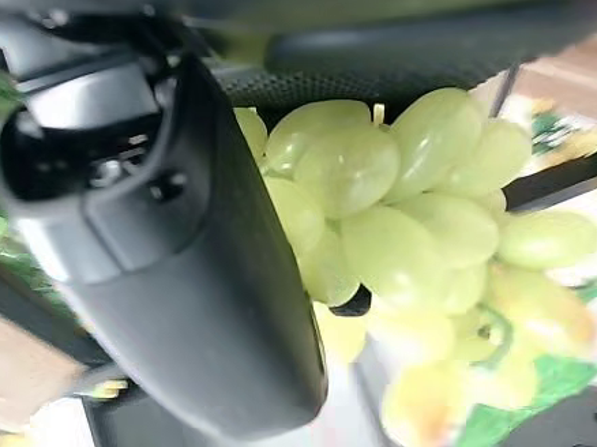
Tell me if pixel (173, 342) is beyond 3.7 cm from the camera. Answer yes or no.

yes

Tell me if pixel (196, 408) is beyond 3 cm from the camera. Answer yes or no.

yes

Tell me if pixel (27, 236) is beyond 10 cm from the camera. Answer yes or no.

no

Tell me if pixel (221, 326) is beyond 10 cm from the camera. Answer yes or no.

no

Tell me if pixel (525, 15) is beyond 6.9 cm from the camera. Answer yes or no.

no

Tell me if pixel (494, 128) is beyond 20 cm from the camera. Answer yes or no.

no

